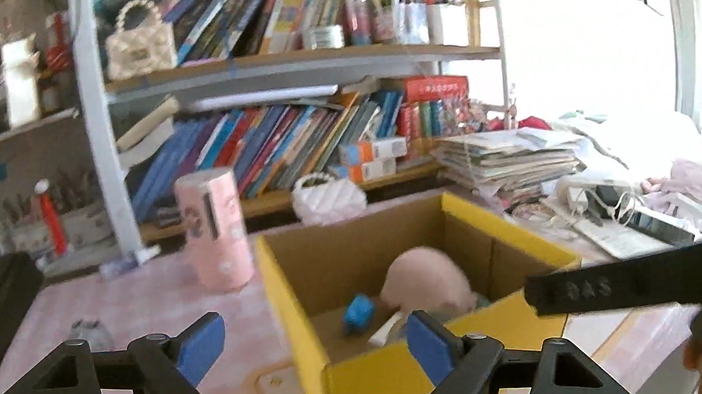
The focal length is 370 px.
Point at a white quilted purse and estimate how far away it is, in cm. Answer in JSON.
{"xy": [328, 196], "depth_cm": 71.2}
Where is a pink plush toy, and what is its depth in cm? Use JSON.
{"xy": [425, 278], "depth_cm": 37.4}
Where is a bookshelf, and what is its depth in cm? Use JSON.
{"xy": [291, 143], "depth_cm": 79.4}
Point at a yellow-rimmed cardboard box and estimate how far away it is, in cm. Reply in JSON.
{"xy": [513, 231], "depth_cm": 34.5}
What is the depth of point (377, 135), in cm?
86.9
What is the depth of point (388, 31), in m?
0.71
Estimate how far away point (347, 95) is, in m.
0.83
